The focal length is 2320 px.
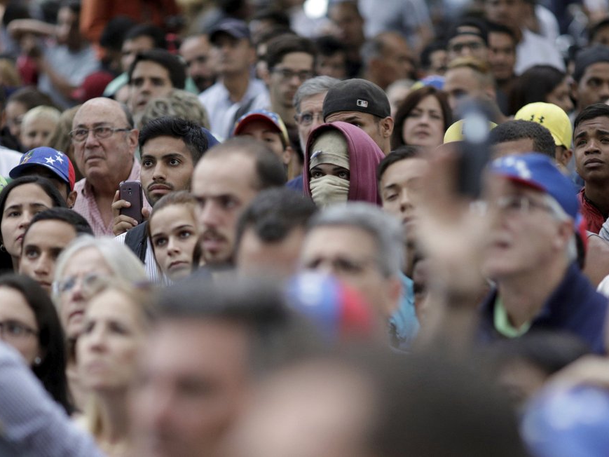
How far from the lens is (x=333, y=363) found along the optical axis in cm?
256

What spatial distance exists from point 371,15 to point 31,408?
18647 millimetres

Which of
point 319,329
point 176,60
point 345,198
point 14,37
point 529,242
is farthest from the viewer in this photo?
point 14,37

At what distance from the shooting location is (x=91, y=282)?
332 inches

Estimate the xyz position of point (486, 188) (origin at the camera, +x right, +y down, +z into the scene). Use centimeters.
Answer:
(34, -7, 430)

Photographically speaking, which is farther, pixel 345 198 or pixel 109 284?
pixel 345 198

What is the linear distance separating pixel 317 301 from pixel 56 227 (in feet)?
21.0

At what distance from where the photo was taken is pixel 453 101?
1605 cm

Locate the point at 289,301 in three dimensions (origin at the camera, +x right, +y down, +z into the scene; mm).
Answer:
(-24, 114, 3621)

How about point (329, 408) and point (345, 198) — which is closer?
point (329, 408)

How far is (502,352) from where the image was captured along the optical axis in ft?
19.5

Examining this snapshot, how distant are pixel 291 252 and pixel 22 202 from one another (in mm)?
4814

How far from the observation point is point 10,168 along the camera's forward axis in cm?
1614

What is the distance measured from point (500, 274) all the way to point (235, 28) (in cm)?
1221

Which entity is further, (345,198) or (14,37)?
(14,37)

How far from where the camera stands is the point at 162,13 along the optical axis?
80.1ft

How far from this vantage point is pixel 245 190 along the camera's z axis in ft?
27.5

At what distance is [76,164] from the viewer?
15.9m

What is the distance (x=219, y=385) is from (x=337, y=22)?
64.0 ft

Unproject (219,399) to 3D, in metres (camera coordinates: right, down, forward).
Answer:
(-0.13, 0.25, 3.44)

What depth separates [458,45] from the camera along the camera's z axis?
736 inches

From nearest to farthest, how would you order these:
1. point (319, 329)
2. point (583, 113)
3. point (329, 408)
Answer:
point (329, 408), point (319, 329), point (583, 113)

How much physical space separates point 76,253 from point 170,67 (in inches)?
351
